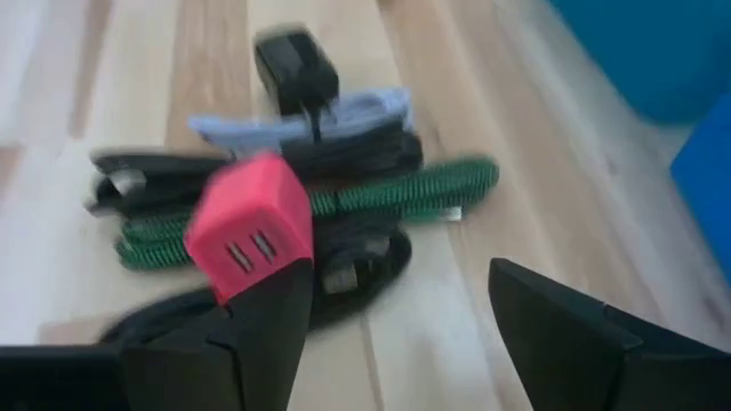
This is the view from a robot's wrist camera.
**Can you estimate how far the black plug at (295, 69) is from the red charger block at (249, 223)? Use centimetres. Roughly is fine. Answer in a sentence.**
The black plug at (295, 69) lies at a distance from the red charger block at (249, 223) of about 10 cm.

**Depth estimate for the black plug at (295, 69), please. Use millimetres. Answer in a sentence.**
The black plug at (295, 69) lies at roughly 180 mm from the camera.

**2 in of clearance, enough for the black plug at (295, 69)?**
Yes.

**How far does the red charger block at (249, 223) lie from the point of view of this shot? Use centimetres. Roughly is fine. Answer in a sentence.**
Along the camera's viewing axis, the red charger block at (249, 223) is 11 cm out.

